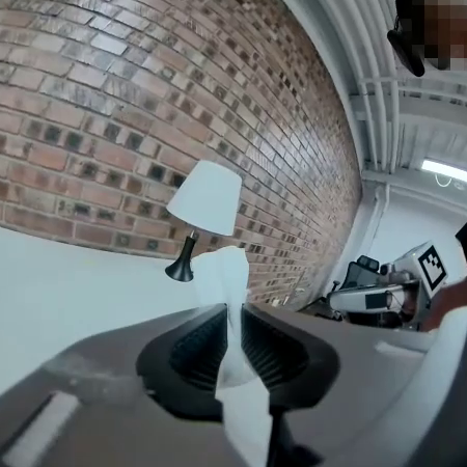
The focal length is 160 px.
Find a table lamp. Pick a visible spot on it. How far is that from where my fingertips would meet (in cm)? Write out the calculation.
Where the fingertips would meet: pixel (240, 297), depth ≈ 11.0 cm
Table lamp: pixel (207, 198), depth ≈ 39.2 cm
Ahead = object depth − fingertip depth = 39.2 − 11.0 = 28.2 cm
Right of the fingertips ≈ -6.5 cm
Down from the fingertips ≈ -12.2 cm
Straight-line distance = √(ahead² + right² + down²) = √(28.2² + (-6.5)² + (-12.2)²) = 31.4 cm
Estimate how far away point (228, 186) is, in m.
0.412
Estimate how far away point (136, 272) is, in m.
0.407
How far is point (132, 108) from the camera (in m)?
0.350
